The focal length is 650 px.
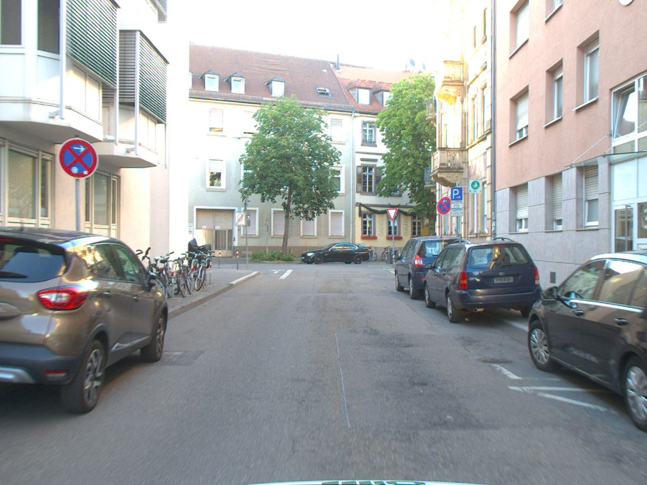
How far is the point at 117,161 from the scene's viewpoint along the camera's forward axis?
1722cm

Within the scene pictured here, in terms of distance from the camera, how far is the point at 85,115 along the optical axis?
12698 millimetres

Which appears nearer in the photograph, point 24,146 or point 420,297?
point 24,146

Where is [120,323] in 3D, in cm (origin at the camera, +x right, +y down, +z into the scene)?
(-204, 78, 665)

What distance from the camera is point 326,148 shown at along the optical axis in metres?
47.6

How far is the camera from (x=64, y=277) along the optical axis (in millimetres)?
5783

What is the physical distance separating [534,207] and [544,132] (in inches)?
82.1

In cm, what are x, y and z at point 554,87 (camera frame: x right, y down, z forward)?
(628, -402, 1762)

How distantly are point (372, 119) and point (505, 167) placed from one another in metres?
36.0

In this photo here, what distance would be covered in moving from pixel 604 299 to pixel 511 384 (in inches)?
51.6

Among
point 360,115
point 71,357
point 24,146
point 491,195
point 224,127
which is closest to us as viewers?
point 71,357

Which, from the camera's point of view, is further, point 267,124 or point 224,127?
point 224,127

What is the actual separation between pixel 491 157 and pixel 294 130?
80.8ft

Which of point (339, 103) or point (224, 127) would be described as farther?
point (339, 103)

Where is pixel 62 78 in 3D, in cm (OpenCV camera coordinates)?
(-451, -271, 1141)

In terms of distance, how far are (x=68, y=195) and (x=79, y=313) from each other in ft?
32.9

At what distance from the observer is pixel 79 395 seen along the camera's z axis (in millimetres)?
5702

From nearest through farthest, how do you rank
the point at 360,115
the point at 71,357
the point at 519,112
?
1. the point at 71,357
2. the point at 519,112
3. the point at 360,115

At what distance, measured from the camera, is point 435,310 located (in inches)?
574

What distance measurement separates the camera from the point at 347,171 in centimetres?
5574

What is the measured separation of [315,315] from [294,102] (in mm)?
42469

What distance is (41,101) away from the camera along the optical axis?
11692 millimetres

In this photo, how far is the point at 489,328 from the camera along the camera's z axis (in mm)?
11672
